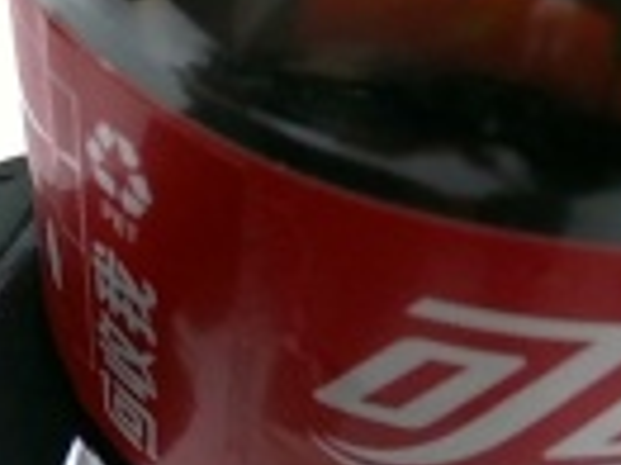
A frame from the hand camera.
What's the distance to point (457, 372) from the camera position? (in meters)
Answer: 0.057m
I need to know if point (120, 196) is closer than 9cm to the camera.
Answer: yes
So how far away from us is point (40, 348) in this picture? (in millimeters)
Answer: 88mm
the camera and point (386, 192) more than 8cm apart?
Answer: no
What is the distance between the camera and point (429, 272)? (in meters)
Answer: 0.053m
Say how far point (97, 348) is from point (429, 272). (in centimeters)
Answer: 3.0cm
